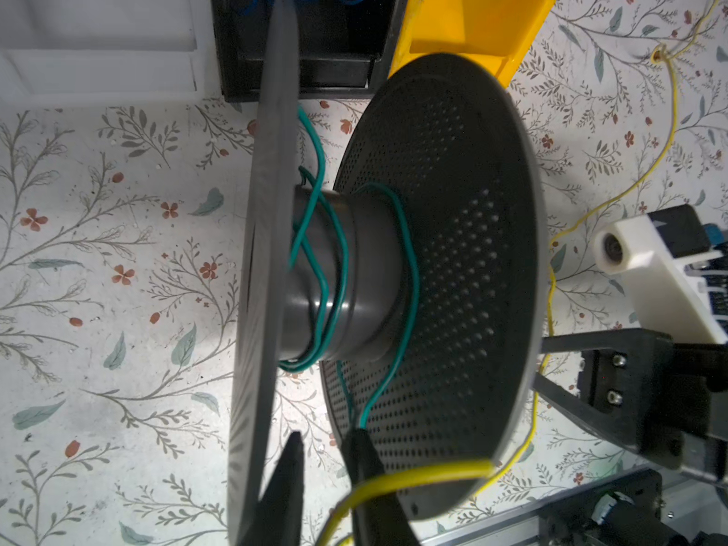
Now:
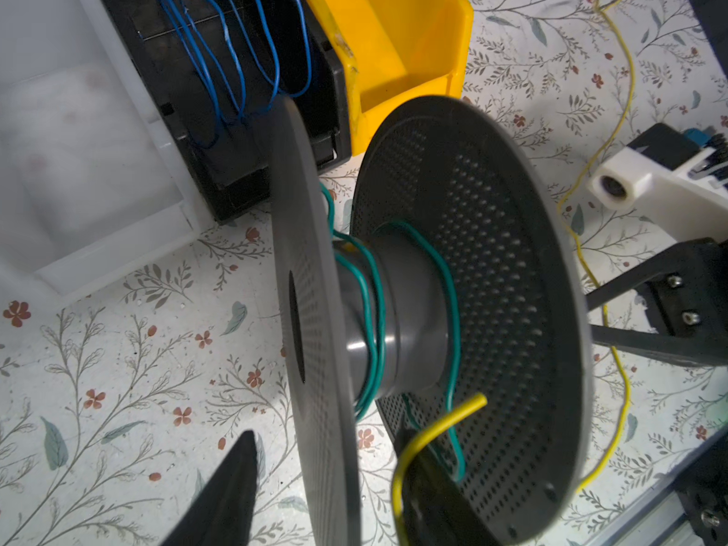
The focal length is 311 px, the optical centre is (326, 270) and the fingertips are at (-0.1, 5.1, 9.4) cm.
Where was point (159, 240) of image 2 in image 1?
[157, 84]
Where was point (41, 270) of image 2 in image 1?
[15, 52]
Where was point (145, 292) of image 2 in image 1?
[123, 135]
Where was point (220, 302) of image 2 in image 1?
[199, 180]
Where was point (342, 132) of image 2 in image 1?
[382, 62]
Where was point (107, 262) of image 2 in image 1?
[92, 81]
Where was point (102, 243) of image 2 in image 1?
[91, 51]
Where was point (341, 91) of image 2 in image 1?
[398, 14]
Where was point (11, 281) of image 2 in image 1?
out of view
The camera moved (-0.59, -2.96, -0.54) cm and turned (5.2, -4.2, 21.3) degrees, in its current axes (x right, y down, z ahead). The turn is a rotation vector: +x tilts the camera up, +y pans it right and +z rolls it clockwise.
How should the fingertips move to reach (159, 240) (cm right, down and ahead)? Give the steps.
Same point in image 1: (157, 84)
Lens distortion: small, but non-square pixels can throw off triangulation
Depth by eye ≈ 21.4 cm
Right of the camera ≈ -11.5 cm
Down from the camera ≈ -1.9 cm
From the fingertips = (right, down, depth) - fingertips = (-11.5, -1.9, 21.4) - (-0.1, 5.1, 9.4) = (-11.4, -7.0, 12.0) cm
Between the fingers? no
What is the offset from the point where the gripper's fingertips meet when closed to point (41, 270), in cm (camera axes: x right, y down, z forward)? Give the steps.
Same point in image 1: (15, 52)
Lens distortion: small, but non-square pixels can throw off triangulation
Depth by eye ≈ 19.1 cm
Right of the camera = (x - centre x) * depth / focal length = (41 - 326) * 19.1 / 311 = -17.5 cm
Down from the camera = (y - centre y) * depth / focal length = (270 - 270) * 19.1 / 311 = 0.0 cm
From the fingertips = (right, down, depth) - fingertips = (-17.5, 0.0, 19.1) - (-0.1, 5.1, 9.4) = (-17.4, -5.1, 9.7) cm
Between the fingers? no
